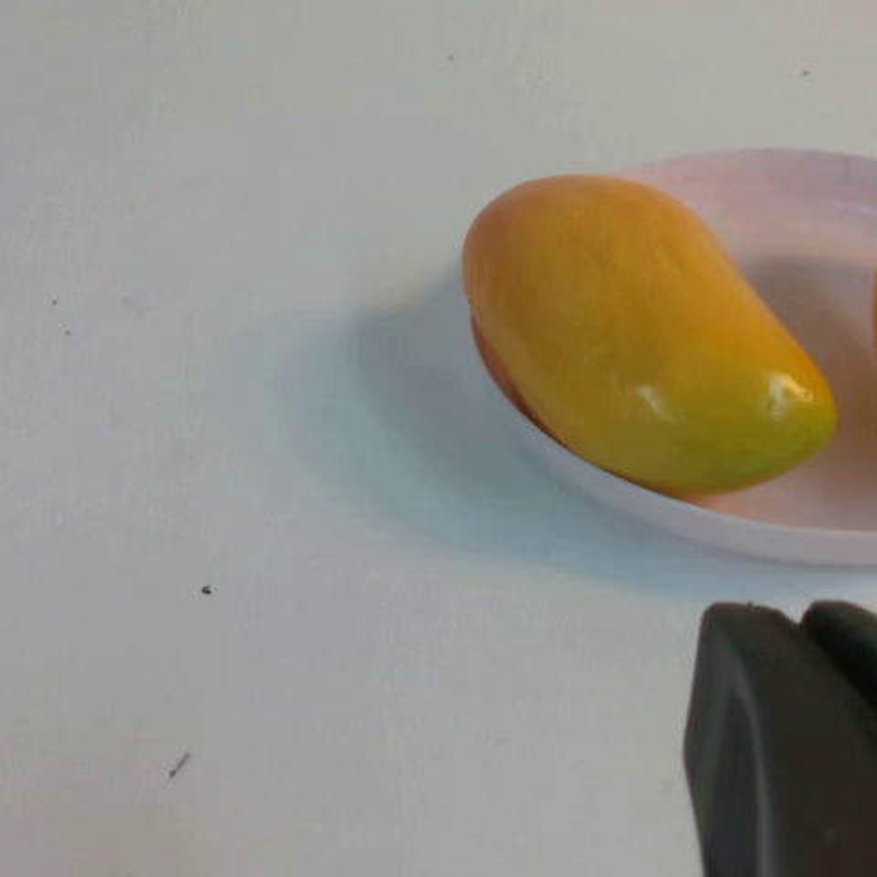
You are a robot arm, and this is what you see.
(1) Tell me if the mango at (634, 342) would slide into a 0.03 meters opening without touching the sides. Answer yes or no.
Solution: No
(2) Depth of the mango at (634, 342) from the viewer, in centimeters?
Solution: Estimated at 26.5 centimeters.
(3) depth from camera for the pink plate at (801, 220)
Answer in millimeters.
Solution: About 383 millimeters from the camera.
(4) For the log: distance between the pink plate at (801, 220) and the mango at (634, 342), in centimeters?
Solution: The distance is about 15.5 centimeters.
